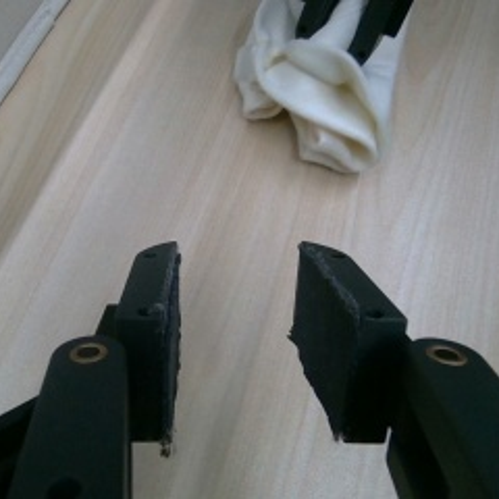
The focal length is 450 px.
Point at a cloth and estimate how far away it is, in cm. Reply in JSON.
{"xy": [321, 94], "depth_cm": 17.6}
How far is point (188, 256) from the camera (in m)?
0.18
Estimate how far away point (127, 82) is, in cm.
20.5
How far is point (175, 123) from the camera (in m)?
0.20
